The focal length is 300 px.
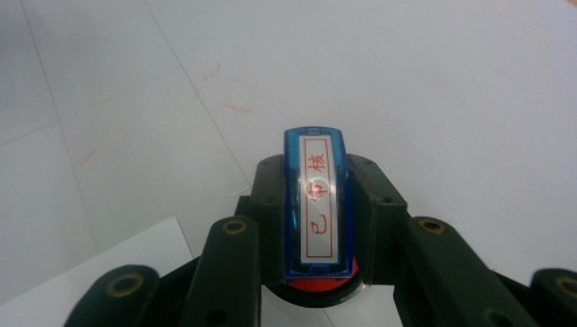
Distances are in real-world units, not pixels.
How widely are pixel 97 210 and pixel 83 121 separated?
69 mm

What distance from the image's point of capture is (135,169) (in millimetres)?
186

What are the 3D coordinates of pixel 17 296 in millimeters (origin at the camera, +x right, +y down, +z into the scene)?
(-143, 70, 155)

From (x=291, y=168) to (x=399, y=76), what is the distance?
159mm

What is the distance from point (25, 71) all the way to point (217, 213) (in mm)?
194

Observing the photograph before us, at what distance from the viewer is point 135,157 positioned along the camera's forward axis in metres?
0.190

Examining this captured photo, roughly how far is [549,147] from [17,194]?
33.2 cm

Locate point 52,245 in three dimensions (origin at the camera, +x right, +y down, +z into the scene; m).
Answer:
(-0.134, 0.047, 0.167)

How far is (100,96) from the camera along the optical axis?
0.696 ft

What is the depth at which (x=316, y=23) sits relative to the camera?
23.8 cm

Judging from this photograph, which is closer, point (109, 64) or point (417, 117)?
point (417, 117)

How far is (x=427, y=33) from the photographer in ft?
0.756

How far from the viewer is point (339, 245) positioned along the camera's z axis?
0.084m

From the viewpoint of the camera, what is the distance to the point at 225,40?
0.233 meters

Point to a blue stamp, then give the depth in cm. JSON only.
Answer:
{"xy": [316, 205], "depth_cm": 8.5}

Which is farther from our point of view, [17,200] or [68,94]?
[68,94]

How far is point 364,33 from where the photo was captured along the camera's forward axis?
23.2 cm

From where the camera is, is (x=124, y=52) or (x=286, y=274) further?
(x=124, y=52)
